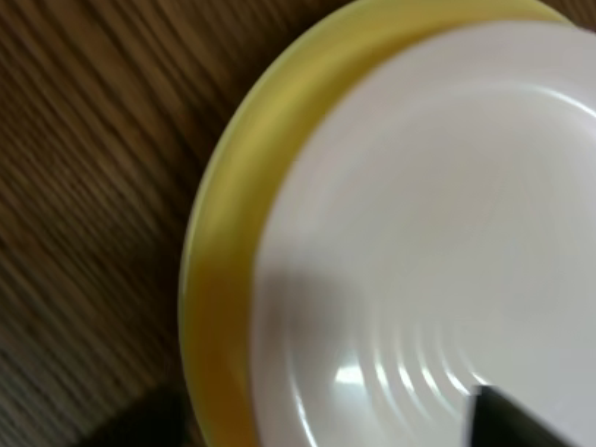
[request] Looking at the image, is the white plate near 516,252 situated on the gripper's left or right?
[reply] Right
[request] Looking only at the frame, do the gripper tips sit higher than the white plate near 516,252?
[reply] No
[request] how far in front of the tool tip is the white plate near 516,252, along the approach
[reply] 0.073 m
